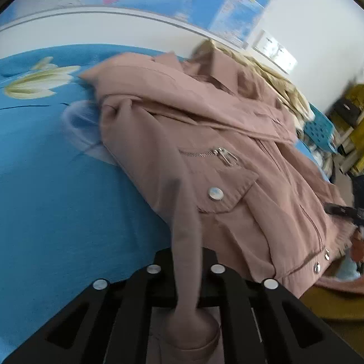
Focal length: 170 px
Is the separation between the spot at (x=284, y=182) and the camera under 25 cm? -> Yes.
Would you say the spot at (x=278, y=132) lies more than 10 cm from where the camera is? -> Yes.
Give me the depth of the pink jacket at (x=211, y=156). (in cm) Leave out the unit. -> 19.8
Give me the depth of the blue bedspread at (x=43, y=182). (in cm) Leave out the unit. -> 11.5
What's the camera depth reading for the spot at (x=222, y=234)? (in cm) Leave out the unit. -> 13.7
